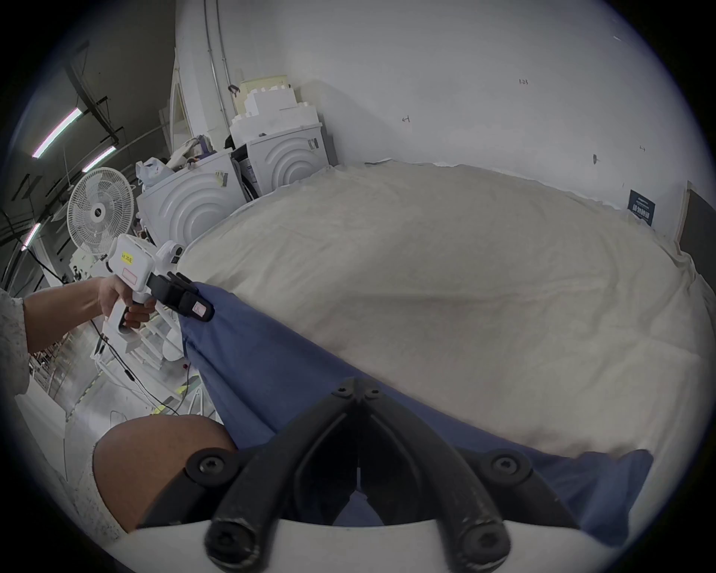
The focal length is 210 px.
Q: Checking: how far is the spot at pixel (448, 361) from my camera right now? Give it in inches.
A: 7.4
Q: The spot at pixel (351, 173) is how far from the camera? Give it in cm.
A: 89.1
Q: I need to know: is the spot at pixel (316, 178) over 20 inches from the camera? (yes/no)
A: Yes
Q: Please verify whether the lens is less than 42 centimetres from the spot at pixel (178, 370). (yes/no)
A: No
